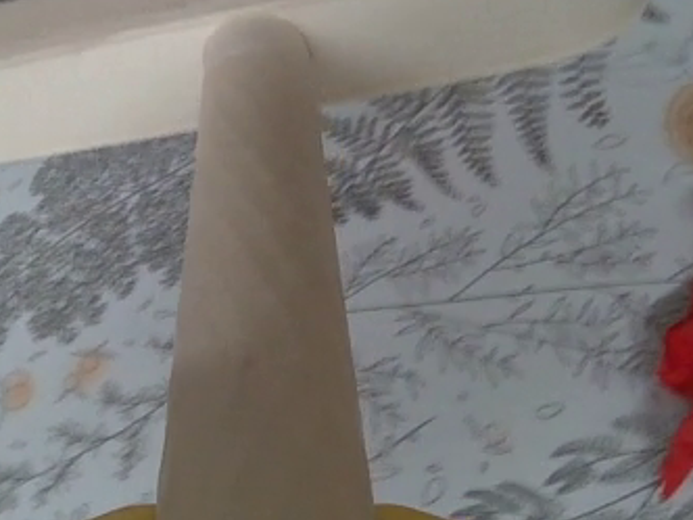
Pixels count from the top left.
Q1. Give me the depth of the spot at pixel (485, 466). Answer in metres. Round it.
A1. about 0.24 metres

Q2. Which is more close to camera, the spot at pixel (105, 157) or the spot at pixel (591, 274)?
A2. the spot at pixel (591, 274)

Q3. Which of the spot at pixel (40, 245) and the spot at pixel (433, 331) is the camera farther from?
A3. the spot at pixel (40, 245)

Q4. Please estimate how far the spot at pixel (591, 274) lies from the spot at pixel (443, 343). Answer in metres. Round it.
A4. about 0.05 metres

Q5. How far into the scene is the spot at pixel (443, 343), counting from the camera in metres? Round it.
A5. about 0.26 metres

